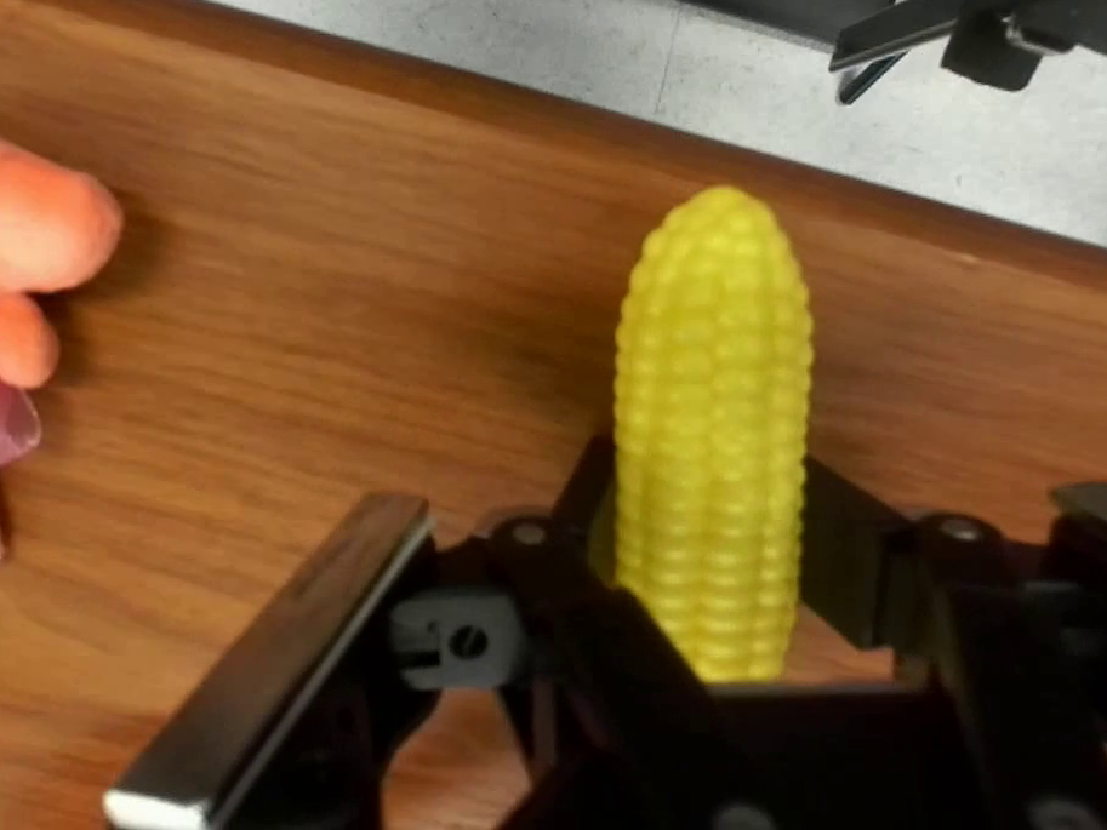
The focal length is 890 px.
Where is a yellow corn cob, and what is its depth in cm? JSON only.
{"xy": [714, 355], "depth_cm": 13.7}
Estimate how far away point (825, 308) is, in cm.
16.9
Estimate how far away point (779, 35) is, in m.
0.892
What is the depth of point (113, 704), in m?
0.192
